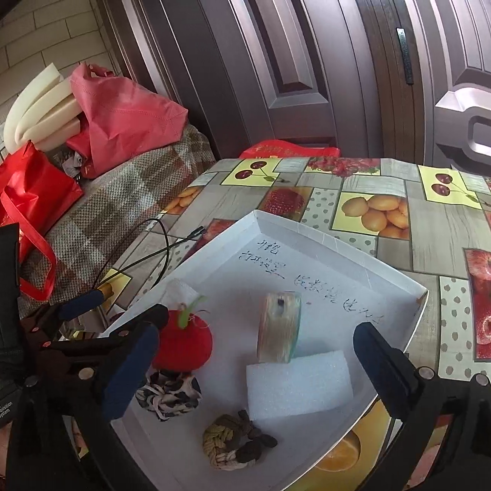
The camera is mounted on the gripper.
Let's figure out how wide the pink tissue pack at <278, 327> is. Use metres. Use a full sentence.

The pink tissue pack at <278, 327> is approximately 0.031 m in width.

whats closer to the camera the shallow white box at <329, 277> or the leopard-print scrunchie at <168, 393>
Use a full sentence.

In the depth comparison of the shallow white box at <329, 277> and the leopard-print scrunchie at <168, 393>, the closer one is the leopard-print scrunchie.

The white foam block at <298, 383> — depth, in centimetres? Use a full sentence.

In this image, the depth of the white foam block at <298, 383> is roughly 17.2 cm.

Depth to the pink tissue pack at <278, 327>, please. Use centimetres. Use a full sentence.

The pink tissue pack at <278, 327> sits 17.4 cm from the camera.

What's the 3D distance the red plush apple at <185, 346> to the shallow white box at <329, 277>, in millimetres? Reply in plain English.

Straight-line distance, the red plush apple at <185, 346> to the shallow white box at <329, 277>: 173 mm.

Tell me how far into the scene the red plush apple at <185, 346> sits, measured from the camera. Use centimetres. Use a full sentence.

The estimated depth of the red plush apple at <185, 346> from the camera is 19.0 cm.

